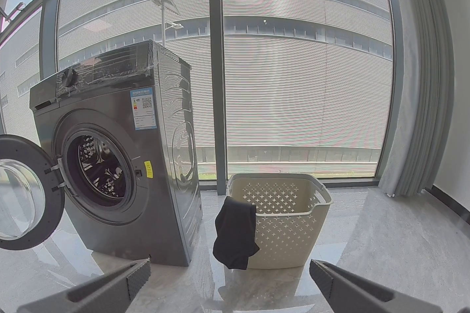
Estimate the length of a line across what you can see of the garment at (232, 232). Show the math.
True size ≈ 13.1 cm
Edges: (216, 231), (255, 234)
Size in pixels = sqrt((255 - 216)^2 + (234 - 231)^2) = 39 px
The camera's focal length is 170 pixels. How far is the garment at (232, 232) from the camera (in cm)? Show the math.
Distance = focal length * true size / size in pixels = 170 * 13.1 / 39 = 57.1 cm
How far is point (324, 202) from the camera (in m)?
0.604
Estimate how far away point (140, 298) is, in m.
0.546
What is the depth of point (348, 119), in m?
1.130
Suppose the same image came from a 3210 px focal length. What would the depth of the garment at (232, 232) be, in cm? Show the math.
Distance = focal length * true size / size in pixels = 3210 * 13.1 / 39 = 1078.2 cm
